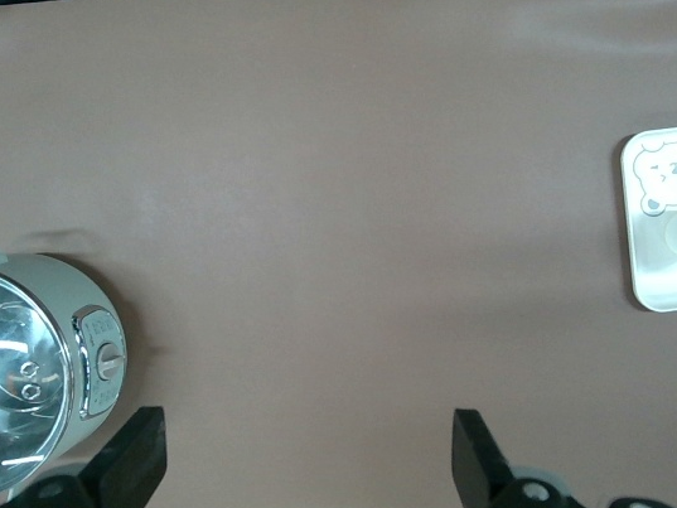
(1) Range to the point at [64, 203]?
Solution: 61.7 cm
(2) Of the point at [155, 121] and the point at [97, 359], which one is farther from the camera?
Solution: the point at [155, 121]
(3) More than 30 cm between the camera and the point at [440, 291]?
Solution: yes
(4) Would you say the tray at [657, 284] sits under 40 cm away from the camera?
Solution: no
